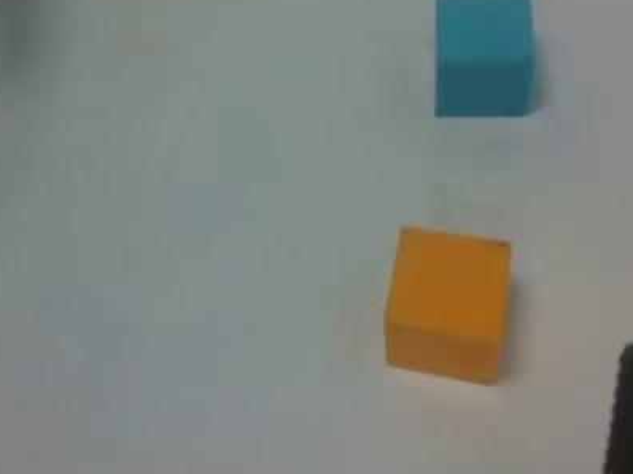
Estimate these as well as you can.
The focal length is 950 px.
Scanning the photo from top to bottom, which of the orange block at x=449, y=283 or the blue block at x=484, y=29 would you reach first? The blue block.
If the blue block at x=484, y=29 were moved farther out on its current side of the gripper, which way would it go in the image, left or right? Right.
Should a centred tool travel away from or towards the right side of the frame to grab the orange block at x=449, y=283? Towards.
Scanning this photo from top to bottom, which of the blue block at x=484, y=29 or the orange block at x=449, y=283 do you reach last? The orange block.
